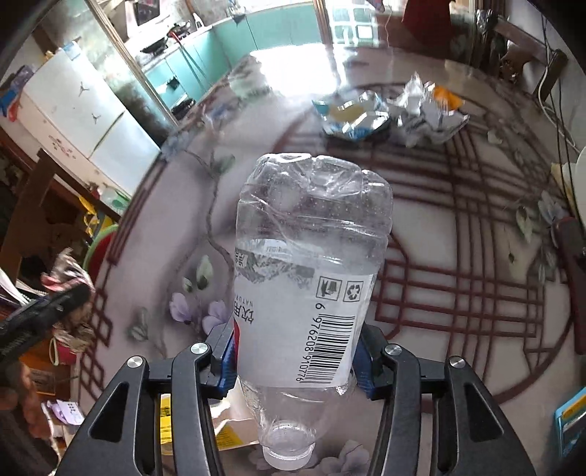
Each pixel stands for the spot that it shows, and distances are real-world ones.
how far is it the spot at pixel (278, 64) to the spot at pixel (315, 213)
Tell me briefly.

About 48.2 cm apart.

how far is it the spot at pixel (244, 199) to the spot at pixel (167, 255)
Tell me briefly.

About 19.0 cm apart.

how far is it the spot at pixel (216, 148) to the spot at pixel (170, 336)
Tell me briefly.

About 24.2 cm apart.

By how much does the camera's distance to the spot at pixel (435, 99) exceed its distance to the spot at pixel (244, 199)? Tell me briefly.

About 12.3 cm.

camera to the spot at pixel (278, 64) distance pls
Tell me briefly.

About 36.7 cm.

